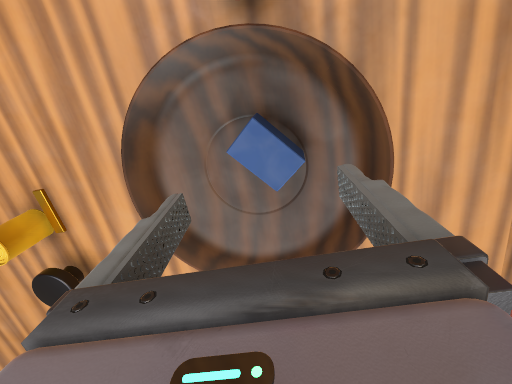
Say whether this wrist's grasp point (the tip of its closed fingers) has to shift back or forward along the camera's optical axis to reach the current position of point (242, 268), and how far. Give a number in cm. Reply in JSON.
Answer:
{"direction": "back", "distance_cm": 11.1}

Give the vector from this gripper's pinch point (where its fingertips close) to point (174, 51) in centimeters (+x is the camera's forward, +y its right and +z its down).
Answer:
(10.5, -9.6, -16.1)

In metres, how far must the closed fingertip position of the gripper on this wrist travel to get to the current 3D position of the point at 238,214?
0.248

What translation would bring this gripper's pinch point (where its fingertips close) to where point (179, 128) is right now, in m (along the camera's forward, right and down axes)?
(0.187, -0.114, -0.094)

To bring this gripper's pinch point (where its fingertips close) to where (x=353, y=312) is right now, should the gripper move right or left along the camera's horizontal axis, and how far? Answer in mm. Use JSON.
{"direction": "right", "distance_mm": 17}

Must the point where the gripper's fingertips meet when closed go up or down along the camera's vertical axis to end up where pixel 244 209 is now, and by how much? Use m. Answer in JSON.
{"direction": "down", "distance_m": 0.027}

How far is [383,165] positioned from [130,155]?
0.337m

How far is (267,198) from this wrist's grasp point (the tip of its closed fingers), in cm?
22.9

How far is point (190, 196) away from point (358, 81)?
0.288 m

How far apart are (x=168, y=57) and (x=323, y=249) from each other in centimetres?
33.5

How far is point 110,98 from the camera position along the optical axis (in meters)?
0.386

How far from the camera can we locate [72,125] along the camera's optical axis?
1.348ft

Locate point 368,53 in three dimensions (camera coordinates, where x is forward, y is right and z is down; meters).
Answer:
(0.325, 0.143, -0.176)

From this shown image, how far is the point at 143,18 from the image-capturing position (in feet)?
1.112

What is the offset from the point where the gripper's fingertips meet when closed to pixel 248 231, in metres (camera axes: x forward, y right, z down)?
(0.247, -0.016, 0.065)

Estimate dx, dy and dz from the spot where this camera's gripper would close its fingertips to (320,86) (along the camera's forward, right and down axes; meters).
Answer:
(0.138, 0.078, -0.135)

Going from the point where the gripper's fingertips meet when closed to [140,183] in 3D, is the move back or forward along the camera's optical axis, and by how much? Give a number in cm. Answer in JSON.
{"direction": "forward", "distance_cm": 19.4}

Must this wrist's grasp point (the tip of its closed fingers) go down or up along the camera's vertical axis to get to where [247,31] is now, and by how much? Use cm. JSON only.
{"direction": "up", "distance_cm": 17.6}

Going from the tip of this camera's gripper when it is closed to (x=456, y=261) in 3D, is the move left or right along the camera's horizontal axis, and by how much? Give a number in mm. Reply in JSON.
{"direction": "right", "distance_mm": 45}

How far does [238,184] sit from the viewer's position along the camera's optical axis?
0.410 m
